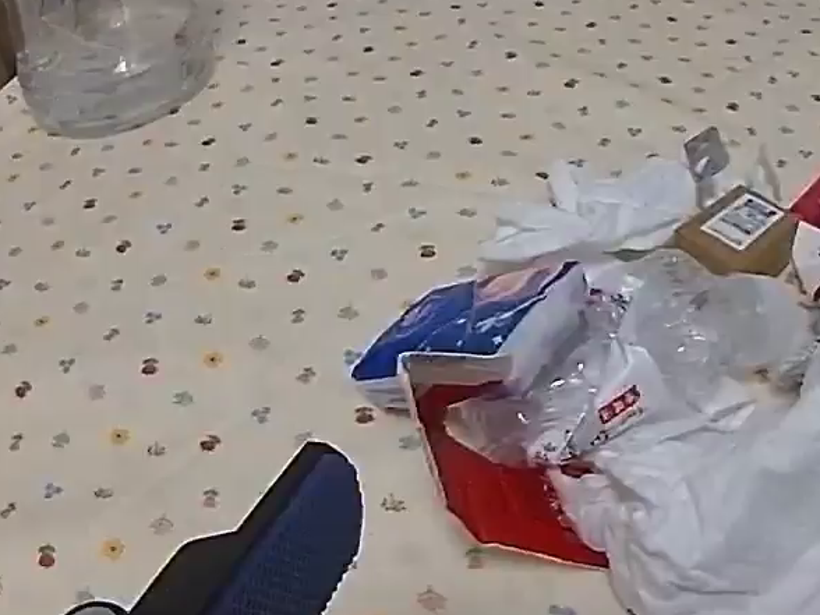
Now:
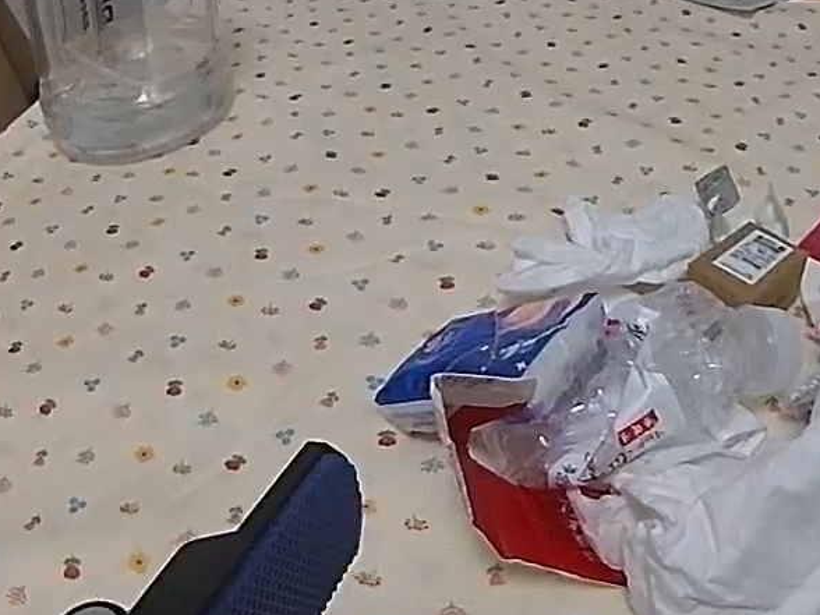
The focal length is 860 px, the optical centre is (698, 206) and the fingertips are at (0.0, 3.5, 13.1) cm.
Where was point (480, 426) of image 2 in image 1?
[456, 403]
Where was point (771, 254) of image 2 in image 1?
[762, 218]
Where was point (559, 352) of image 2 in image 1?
[539, 324]
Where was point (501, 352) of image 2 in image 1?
[477, 325]
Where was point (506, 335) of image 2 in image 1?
[484, 307]
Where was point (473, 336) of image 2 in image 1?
[451, 308]
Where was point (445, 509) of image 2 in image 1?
[423, 490]
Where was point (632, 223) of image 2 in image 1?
[619, 187]
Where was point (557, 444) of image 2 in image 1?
[536, 421]
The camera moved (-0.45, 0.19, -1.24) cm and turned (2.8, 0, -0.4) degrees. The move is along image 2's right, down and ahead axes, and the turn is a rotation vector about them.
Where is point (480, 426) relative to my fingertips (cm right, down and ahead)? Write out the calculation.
Same point in image 1: (456, 403)
Lens distortion: small
Without the rotation = (456, 403) rotated by (-2.8, 0, 0.4) degrees = (451, 446)
Parallax in x = 451 - 480 = -29 px
Pixels from centre = 451 - 698 = -247 px
Depth = (focal length * move right - pixels from centre * move ahead) / parallax = (860 * (-0.45) - (-247) * (-1.24)) / (-29) = (-387 - 306.28) / (-29) = -693.28 / (-29) = 23.9 cm
Right of the camera ~ -6.4 cm
Down from the camera ~ 6.4 cm
From the fingertips = (right, down, depth) - fingertips = (-6.4, 6.4, 23.9) - (0.0, 3.5, 13.1) = (-6.4, 2.9, 10.8) cm
Between the fingers? no
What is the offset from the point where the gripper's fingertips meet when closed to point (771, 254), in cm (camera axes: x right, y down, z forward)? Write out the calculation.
Same point in image 1: (762, 218)
Lens distortion: small
Without the rotation = (762, 218) rotated by (-2.8, 0, 0.4) degrees = (762, 261)
Parallax in x = 762 - 771 = -9 px, too small to triangulate
Estimated depth ~ 35.2 cm
Right of the camera = (x - centre x) * depth / focal length = (771 - 698) * 35.2 / 860 = 3.0 cm
Down from the camera = (y - centre y) * depth / focal length = (254 - 206) * 35.2 / 860 = 2.0 cm
From the fingertips = (right, down, depth) - fingertips = (3.0, 2.0, 35.2) - (0.0, 3.5, 13.1) = (3.0, -1.5, 22.1) cm
Between the fingers? no
